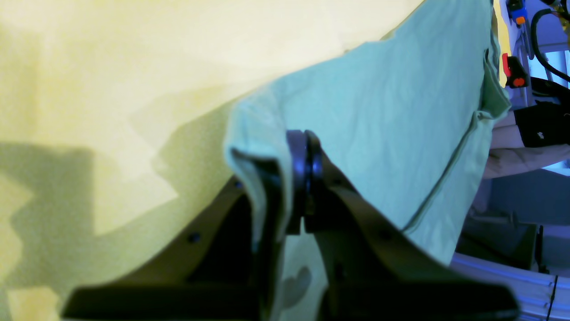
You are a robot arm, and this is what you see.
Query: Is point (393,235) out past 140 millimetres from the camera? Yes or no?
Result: no
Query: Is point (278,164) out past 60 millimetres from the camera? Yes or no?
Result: yes
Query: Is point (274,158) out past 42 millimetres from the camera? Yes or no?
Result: yes
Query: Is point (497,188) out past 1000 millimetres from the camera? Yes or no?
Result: yes
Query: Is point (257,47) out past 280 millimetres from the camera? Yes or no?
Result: no
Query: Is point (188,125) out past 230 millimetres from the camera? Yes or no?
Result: no
